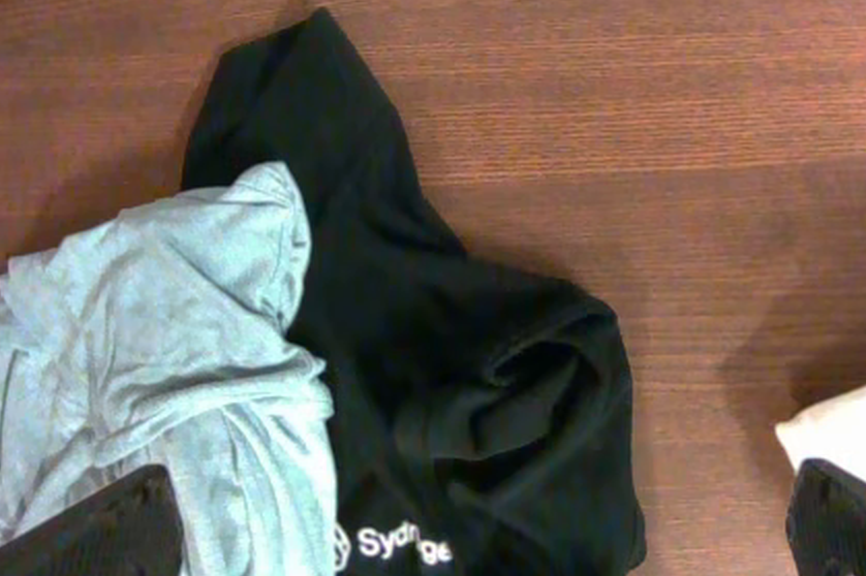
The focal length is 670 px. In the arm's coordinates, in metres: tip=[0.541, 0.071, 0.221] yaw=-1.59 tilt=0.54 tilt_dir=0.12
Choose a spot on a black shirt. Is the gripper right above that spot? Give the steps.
Black shirt: at (449, 364)
Spot straight below the gripper: (523, 376)
Error right in the picture ≈ -0.033 m
Error up in the picture ≈ 0.003 m
Picture right, in the arm's axes = (cos(yaw), sin(yaw)) = (cos(-1.59), sin(-1.59)) = (-0.019, -1.000)
Picture up, in the arm's axes = (-sin(yaw), cos(yaw)) = (1.000, -0.019)
Move = error right * picture right + error up * picture up = -0.033 * (-0.019, -1.000) + 0.003 * (1.000, -0.019) = (0.004, 0.033) m
New position = tip + move = (0.541, 0.071) + (0.004, 0.033) = (0.545, 0.104) m
Length of the move = sqrt(0.004^2 + 0.033^2) = 0.033 m
Lined up (within 0.02 m)? 0.033 >= 0.02, so no
